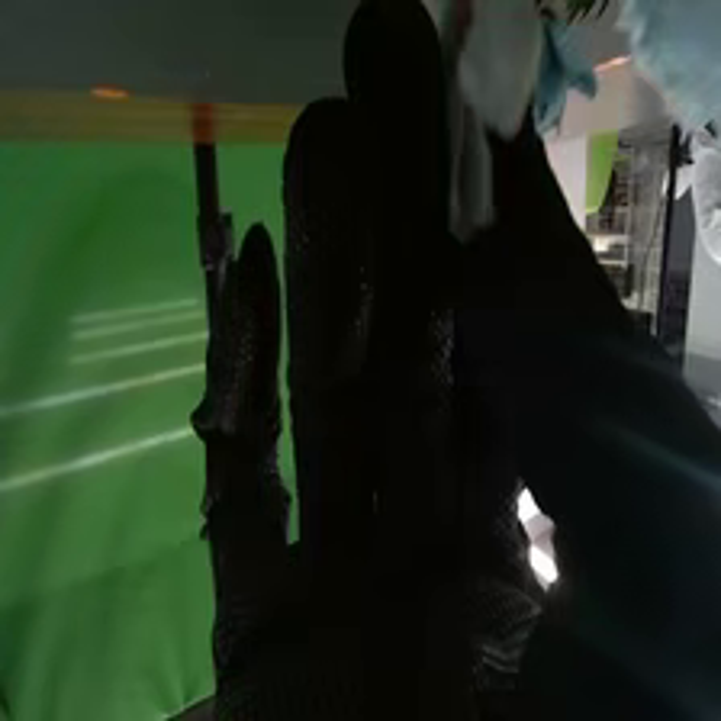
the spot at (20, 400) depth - 99 cm.
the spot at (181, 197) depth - 114 cm.
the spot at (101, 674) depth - 115 cm.
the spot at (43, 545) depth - 104 cm.
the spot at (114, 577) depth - 114 cm.
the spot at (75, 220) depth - 102 cm.
